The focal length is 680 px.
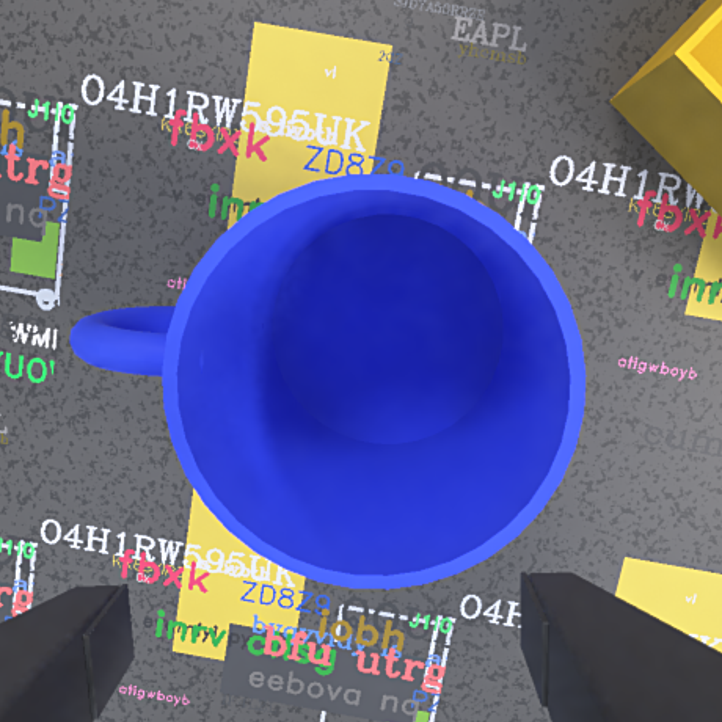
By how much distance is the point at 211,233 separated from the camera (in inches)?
9.18

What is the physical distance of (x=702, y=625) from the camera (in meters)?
0.244

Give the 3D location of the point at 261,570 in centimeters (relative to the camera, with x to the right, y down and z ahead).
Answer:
(-3.7, 7.8, 25.3)

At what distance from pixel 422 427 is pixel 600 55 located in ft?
0.443

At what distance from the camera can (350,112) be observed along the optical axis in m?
0.223

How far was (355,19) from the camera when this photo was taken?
219 millimetres

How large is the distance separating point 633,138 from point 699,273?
0.050m

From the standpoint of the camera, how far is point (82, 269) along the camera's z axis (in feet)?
0.782

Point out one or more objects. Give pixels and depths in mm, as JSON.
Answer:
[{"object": "mug", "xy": [364, 379], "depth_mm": 234}]

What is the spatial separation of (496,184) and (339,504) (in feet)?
0.388

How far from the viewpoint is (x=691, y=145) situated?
19.5cm

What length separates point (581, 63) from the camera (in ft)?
0.708

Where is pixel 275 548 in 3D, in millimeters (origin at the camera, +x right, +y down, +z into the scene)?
(-18, 39, 143)

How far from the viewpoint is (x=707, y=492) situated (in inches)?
9.29

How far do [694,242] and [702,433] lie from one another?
6.6 cm
